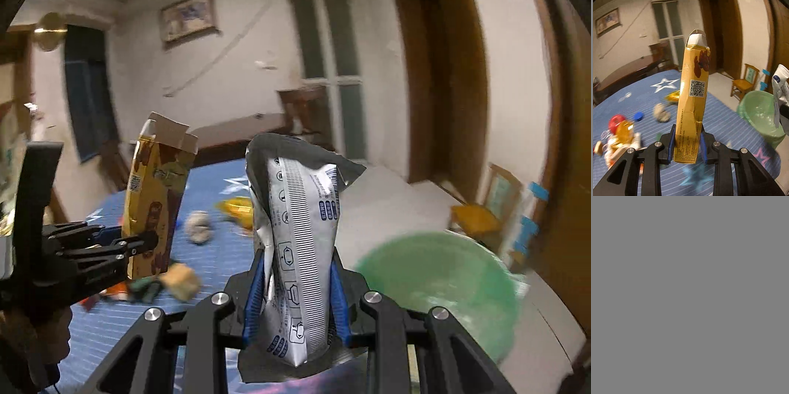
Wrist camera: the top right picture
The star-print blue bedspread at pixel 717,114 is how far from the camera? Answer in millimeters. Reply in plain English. The depth of the star-print blue bedspread at pixel 717,114 is 283 millimeters.
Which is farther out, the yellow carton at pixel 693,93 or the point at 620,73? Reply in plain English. Comparing how far the yellow carton at pixel 693,93 and the point at 620,73 are from the camera, the farther is the point at 620,73.
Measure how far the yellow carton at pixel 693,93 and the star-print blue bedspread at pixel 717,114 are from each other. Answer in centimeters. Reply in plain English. distance from the yellow carton at pixel 693,93 to the star-print blue bedspread at pixel 717,114 is roughly 22.0 centimeters
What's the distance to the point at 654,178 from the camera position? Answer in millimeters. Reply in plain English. The z-distance from the camera to the point at 654,178 is 36 millimeters.
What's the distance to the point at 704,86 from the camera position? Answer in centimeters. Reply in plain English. From the lens, the point at 704,86 is about 8.8 centimeters away.
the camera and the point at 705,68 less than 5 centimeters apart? no
